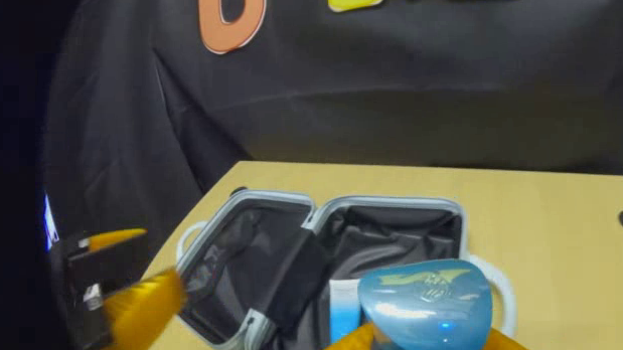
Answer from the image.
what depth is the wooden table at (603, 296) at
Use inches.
approximately 10.5 inches
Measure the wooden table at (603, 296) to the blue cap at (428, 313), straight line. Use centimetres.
approximately 39.7 centimetres
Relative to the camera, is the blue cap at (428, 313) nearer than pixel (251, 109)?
yes
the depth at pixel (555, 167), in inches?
approximately 21.6 inches
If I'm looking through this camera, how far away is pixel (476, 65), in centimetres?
approximately 51.4 centimetres
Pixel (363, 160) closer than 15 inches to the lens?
no
